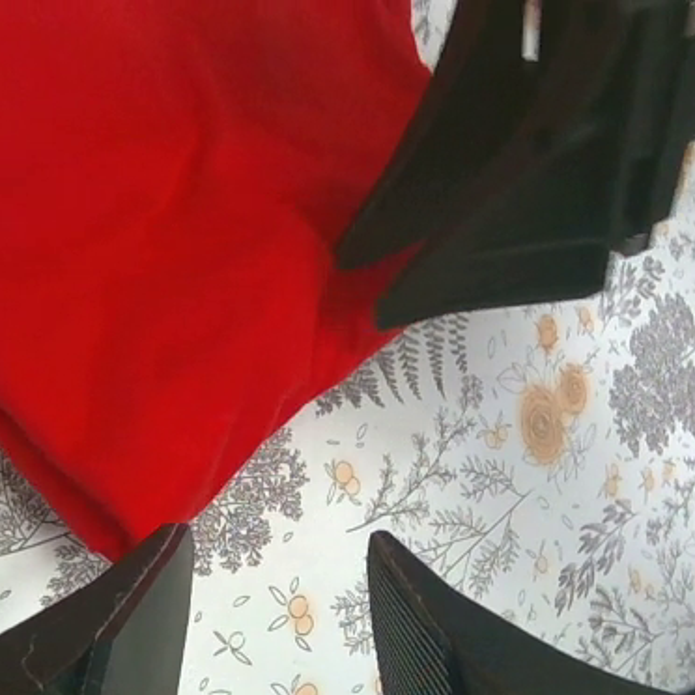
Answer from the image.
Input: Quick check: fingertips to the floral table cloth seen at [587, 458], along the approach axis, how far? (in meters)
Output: Roughly 0.196 m.
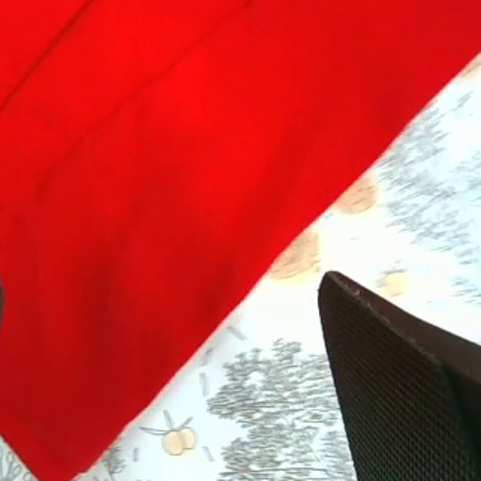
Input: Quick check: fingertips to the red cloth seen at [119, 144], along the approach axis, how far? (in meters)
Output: Roughly 0.108 m.
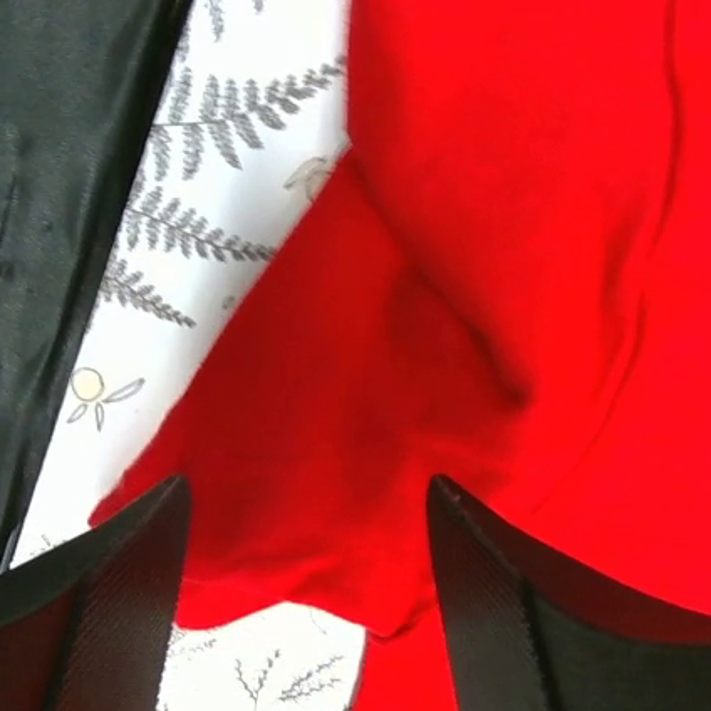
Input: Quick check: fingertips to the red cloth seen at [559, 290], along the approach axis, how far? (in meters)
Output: Roughly 0.028 m.
